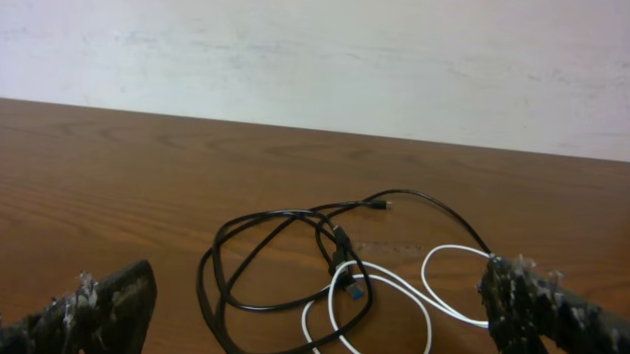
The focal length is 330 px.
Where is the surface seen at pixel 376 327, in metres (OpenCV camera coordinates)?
(0.052, 0.126, 0.273)

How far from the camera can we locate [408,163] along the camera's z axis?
1.704 ft

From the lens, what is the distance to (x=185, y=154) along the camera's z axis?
515 millimetres

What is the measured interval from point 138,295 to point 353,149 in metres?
0.487

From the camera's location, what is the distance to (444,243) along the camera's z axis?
1.199ft

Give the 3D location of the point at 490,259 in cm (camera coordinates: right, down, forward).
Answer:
(17.8, 8.4, 33.1)

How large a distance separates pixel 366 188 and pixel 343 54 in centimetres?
23.7

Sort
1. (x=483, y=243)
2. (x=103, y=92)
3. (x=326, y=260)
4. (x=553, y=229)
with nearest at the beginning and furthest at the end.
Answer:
1. (x=326, y=260)
2. (x=483, y=243)
3. (x=553, y=229)
4. (x=103, y=92)

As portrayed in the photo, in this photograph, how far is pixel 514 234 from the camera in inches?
15.07

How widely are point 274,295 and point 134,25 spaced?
548mm

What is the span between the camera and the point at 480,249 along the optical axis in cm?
35.8

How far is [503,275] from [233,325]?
0.236m

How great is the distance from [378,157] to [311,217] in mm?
193

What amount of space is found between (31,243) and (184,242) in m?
0.157

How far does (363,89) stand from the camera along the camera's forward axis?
565 mm

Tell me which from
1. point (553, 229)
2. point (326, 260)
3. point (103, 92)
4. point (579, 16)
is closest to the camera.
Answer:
point (326, 260)

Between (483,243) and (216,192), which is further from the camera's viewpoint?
(216,192)

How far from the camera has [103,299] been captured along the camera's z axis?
7.2 cm

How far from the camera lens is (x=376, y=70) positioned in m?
0.547

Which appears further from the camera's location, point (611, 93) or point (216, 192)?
point (611, 93)

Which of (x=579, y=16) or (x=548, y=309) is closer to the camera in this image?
(x=548, y=309)

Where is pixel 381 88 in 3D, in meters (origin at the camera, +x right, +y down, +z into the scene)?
(0.114, -0.152, 0.560)

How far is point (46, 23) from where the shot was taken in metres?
0.596
